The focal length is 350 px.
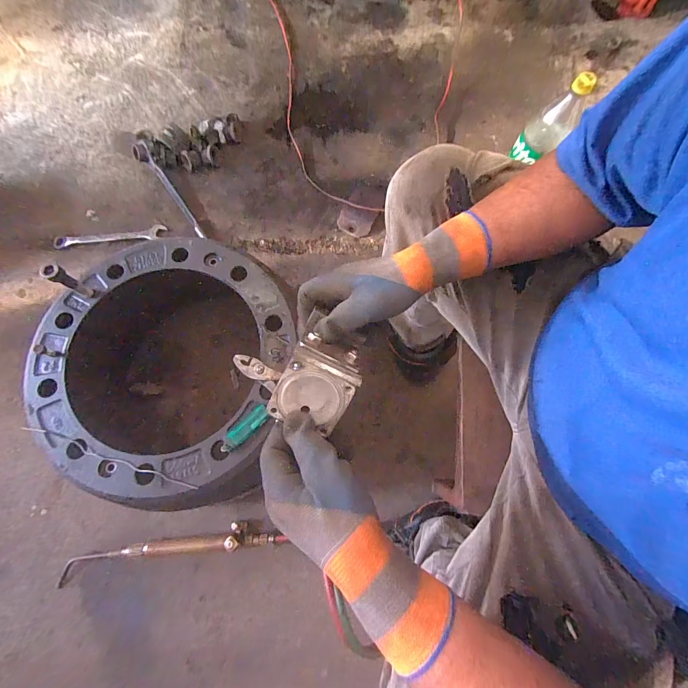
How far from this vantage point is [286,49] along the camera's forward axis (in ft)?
3.441

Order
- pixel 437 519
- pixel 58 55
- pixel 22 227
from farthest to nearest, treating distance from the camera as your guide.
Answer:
pixel 58 55 > pixel 22 227 > pixel 437 519

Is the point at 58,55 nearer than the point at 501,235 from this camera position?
No

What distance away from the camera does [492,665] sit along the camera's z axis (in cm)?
21.7

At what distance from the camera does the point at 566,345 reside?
12.04 inches

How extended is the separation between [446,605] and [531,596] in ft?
0.376

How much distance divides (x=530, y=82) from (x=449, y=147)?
939 millimetres

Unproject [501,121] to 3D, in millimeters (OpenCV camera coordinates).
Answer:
(438, -620, 966)

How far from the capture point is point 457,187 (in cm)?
35.6

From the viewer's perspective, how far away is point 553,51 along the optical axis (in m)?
1.053

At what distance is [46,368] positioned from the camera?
500mm

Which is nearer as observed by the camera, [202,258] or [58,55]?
[202,258]

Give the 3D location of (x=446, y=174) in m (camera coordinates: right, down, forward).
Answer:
(0.105, -0.175, 0.358)

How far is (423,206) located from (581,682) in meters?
0.416

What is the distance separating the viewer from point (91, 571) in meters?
0.635

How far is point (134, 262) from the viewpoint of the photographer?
0.554 meters

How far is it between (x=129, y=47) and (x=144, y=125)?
29.0 cm

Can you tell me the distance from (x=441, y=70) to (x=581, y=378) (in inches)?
44.75

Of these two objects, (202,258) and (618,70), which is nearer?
(202,258)

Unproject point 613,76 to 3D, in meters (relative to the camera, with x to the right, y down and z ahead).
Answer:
(0.804, -0.797, 1.034)

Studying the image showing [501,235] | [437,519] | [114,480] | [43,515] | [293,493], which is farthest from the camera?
[43,515]

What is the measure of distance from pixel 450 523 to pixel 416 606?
32.8 cm

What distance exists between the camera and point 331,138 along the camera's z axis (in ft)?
3.112
